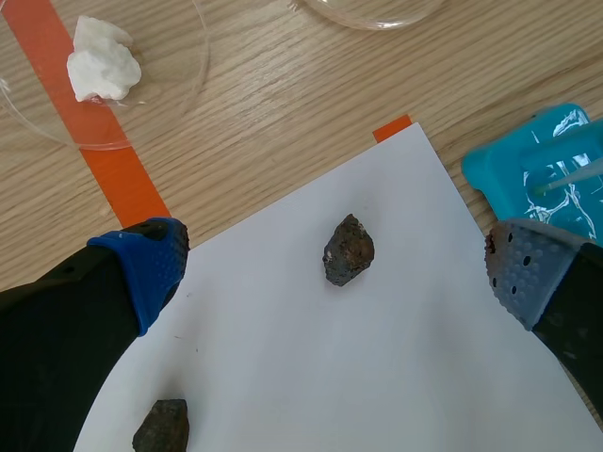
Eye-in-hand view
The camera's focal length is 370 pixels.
would the dark rock at pixel (349, 249) be more than 5.7 cm across
(yes/no) no
